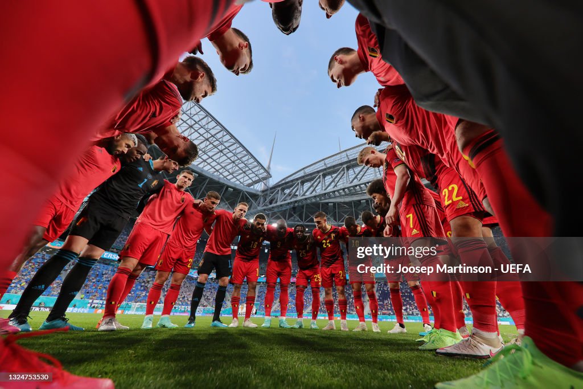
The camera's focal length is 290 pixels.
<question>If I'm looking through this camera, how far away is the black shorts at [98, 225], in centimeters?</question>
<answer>225 cm</answer>
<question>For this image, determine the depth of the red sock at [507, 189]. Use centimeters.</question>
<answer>91 cm</answer>
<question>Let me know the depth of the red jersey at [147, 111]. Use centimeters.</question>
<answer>165 cm</answer>
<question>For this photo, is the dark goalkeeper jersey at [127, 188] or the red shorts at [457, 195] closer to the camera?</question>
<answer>the red shorts</answer>
